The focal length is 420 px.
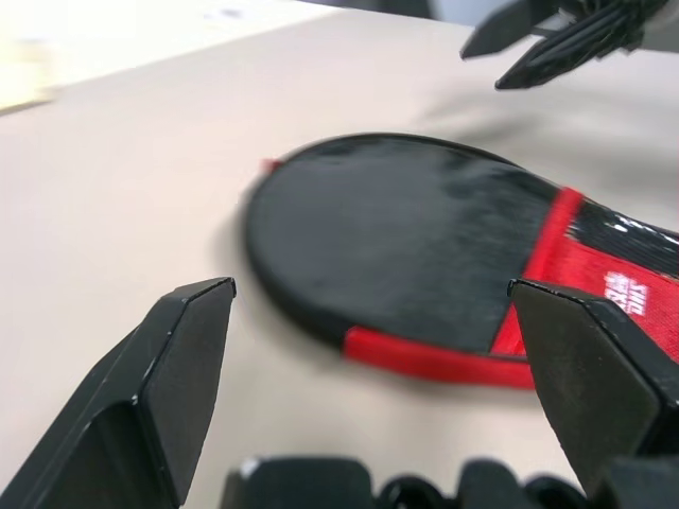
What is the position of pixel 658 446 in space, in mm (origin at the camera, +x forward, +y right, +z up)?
(61, 47, -28)

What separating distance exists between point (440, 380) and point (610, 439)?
0.102m

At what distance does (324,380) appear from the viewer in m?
0.173

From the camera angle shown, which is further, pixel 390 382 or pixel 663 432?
pixel 390 382

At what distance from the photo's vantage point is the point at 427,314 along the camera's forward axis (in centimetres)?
18.1

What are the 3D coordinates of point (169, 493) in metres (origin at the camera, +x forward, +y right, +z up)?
(0.066, -0.028, -0.038)

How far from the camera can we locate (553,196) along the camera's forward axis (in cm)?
25.4

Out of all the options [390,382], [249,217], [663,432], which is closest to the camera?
[663,432]

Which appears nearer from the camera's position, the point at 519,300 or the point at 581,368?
the point at 581,368

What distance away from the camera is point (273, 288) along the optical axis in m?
0.196

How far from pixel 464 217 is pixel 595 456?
182 millimetres

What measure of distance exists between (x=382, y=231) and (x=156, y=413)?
17.8 cm

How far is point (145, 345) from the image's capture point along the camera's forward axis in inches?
2.63

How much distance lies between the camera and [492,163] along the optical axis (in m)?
0.283

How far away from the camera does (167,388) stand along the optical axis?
0.065 m

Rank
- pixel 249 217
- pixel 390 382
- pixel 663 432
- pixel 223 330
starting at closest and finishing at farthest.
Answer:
pixel 663 432
pixel 223 330
pixel 390 382
pixel 249 217

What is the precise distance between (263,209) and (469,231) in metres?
0.116

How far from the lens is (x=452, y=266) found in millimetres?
209

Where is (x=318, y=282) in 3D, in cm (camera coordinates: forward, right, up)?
(19.4, -1.0, -1.2)

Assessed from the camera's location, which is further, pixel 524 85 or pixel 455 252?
pixel 524 85

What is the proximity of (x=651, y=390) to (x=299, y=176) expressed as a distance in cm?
23.1

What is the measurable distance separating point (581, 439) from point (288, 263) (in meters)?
0.149

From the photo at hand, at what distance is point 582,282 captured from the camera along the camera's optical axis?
192mm
